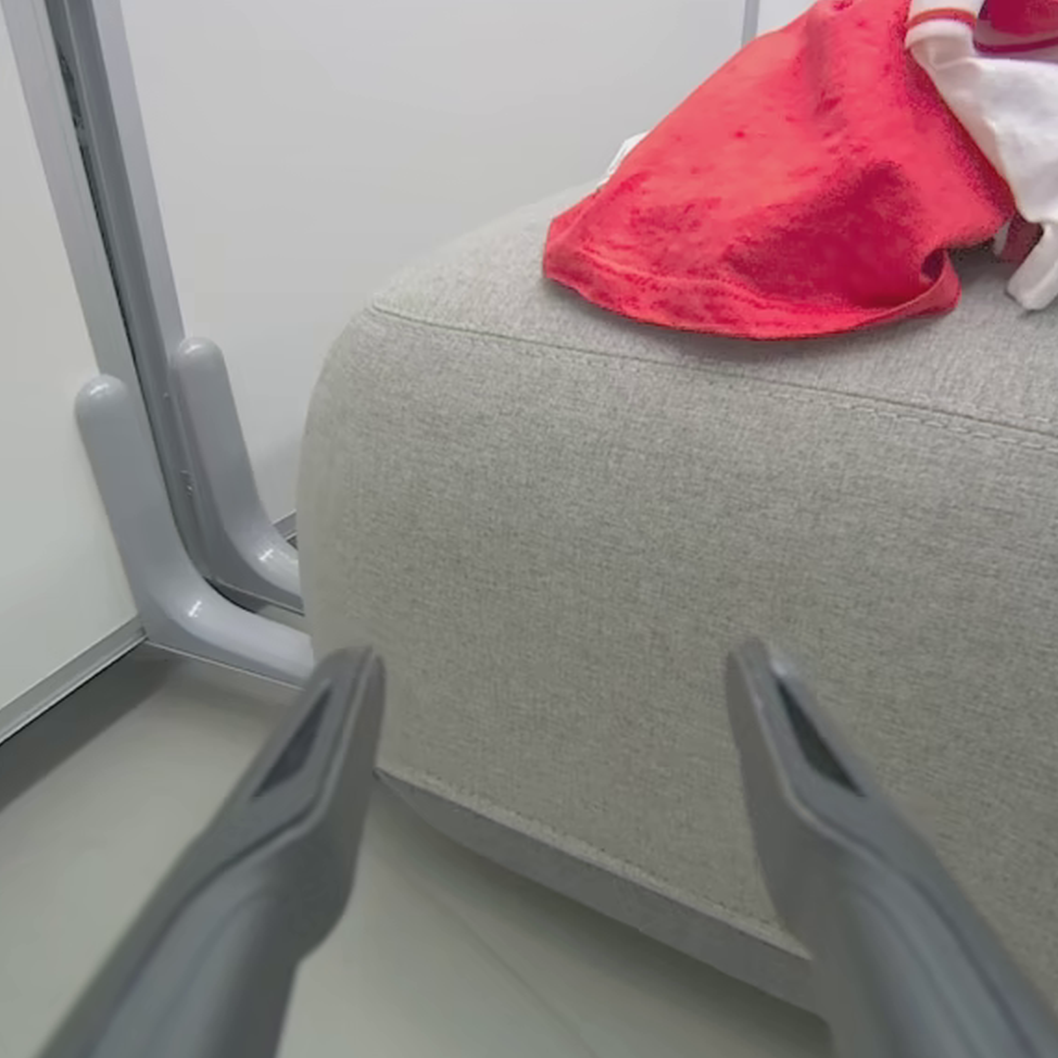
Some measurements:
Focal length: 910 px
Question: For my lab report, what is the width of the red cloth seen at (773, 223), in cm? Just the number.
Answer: 12.7

